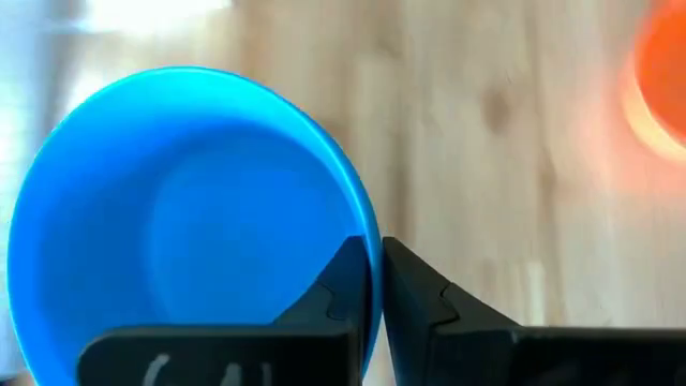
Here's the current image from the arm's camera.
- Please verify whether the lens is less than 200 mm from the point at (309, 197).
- Yes
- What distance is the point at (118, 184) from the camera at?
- About 135 mm
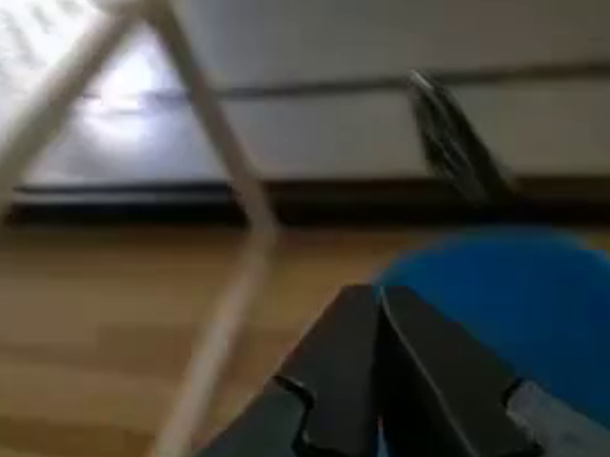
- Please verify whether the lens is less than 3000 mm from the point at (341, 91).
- Yes
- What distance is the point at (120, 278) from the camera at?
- About 419 mm
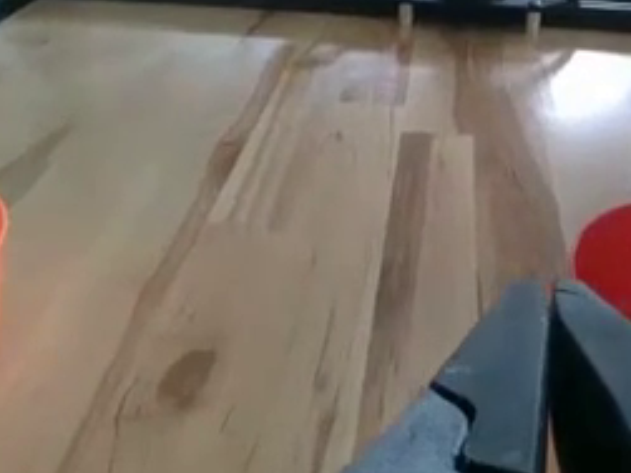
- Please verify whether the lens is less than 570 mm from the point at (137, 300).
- Yes
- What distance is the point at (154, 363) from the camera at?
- About 330 mm
